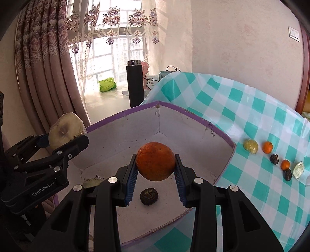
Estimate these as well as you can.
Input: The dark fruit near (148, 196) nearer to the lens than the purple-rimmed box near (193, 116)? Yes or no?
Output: Yes
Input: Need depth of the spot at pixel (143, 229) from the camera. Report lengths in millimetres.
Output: 172 mm
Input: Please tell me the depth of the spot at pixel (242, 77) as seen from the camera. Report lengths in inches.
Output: 25 in
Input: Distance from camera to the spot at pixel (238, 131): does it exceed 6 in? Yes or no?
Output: Yes
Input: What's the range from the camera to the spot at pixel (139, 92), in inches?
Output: 19 in
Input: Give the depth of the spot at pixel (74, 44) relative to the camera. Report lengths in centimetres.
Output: 49 cm
